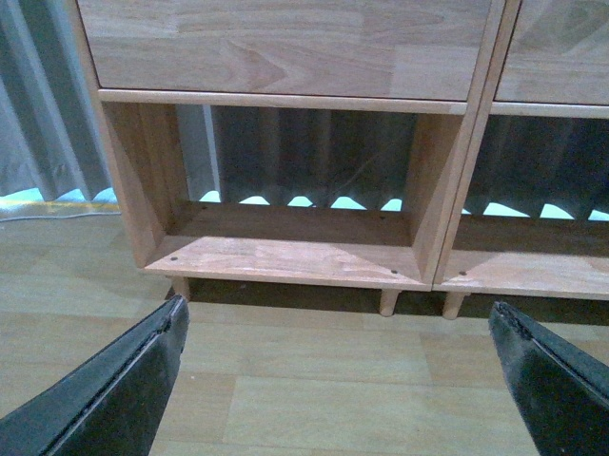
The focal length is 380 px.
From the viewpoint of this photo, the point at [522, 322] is 8.9 cm away.
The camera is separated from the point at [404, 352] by 74.1 cm.
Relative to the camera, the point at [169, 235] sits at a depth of 85.9 cm.
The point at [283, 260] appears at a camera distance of 80.2 cm.
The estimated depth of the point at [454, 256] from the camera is 81.6 cm.
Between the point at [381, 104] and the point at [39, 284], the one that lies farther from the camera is the point at [39, 284].
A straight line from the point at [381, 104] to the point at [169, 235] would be 55.5 cm long.
